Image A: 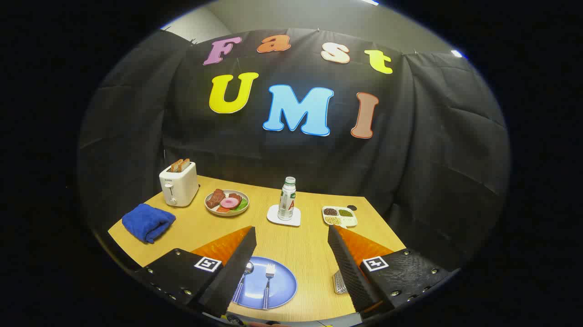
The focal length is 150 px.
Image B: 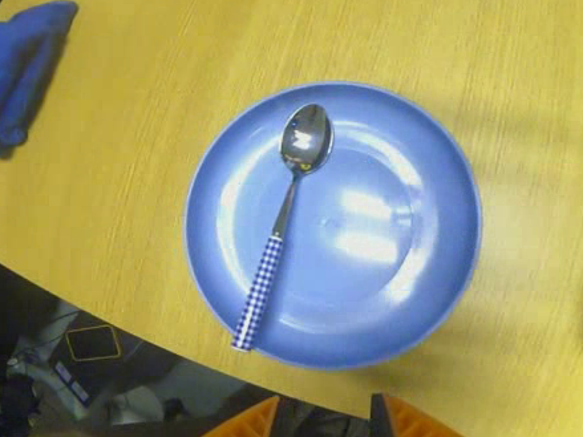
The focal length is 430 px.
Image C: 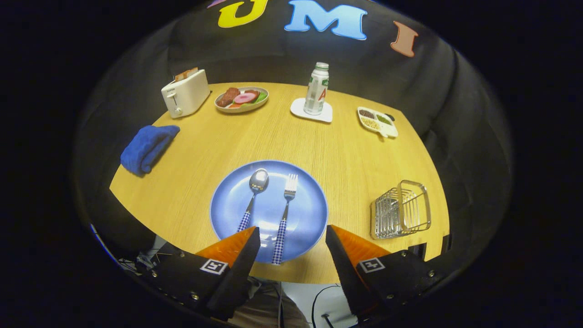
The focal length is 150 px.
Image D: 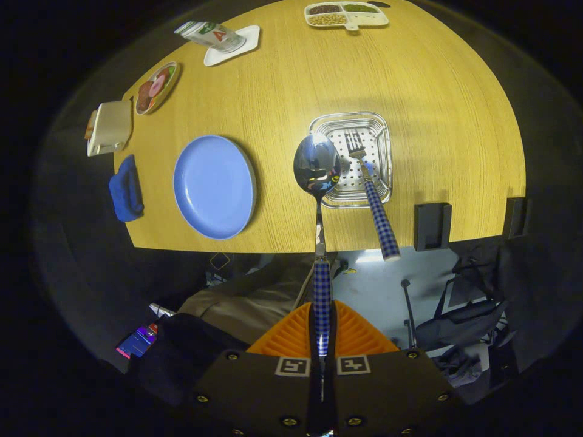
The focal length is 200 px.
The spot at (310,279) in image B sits 0.301 metres from the camera.
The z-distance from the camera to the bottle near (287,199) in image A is 0.544 metres.
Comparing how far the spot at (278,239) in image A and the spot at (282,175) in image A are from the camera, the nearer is the spot at (278,239) in image A.
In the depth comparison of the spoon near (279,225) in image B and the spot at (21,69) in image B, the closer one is the spoon near (279,225) in image B.
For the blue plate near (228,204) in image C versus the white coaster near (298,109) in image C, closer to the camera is the blue plate.
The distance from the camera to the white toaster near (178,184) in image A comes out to 0.465 metres.
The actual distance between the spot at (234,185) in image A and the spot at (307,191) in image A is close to 0.438 metres.
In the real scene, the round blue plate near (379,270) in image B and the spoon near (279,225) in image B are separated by 0.078 metres, point to point.
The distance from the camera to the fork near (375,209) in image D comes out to 0.156 metres.
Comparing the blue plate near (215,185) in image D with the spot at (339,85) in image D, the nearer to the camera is the spot at (339,85) in image D.
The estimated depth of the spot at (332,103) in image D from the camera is 0.243 metres.
